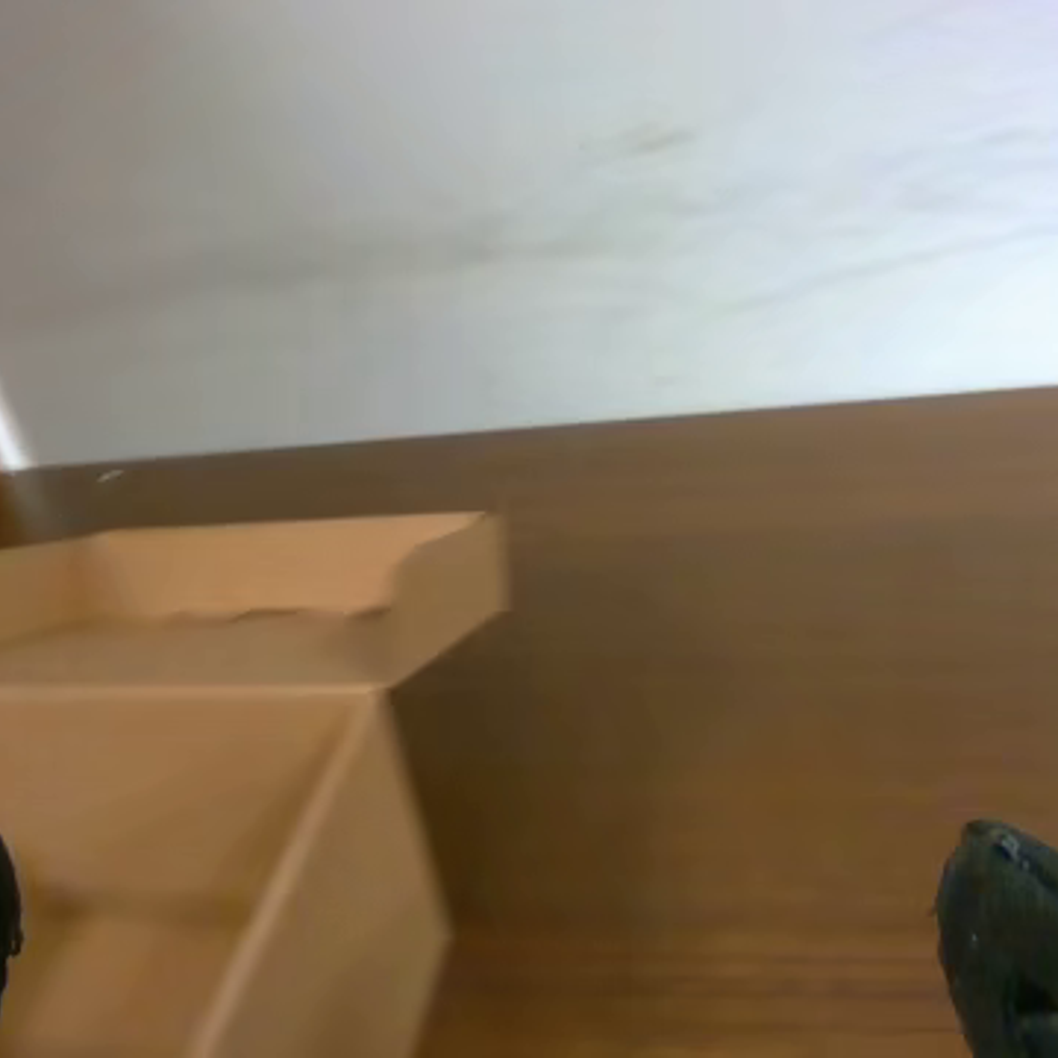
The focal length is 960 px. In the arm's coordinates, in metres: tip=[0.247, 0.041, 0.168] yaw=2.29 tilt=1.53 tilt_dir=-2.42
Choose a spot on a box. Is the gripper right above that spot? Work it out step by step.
Box: at (110, 689)
Spot straight below the gripper: below the image
Gap right in the image ≈ -0.131 m
Gap up in the image ≈ 0.164 m
Image right, in the arm's axes = (cos(yaw), sin(yaw)) = (cos(2.29), sin(2.29)) = (-0.659, 0.752)
Image up, in the arm's axes = (-sin(yaw), cos(yaw)) = (-0.752, -0.659)
Move = gap right × image right + gap up × image up = -0.131 × (-0.659, 0.752) + 0.164 × (-0.752, -0.659) = (-0.037, -0.207) m
New position = tip + move = (0.247, 0.041) + (-0.037, -0.207) = (0.210, -0.166) m
Length of the move = √((-0.037)² + (-0.207)²) = 0.210 m
Lined up (within 0.02 m)? 0.210 ≥ 0.02, so no
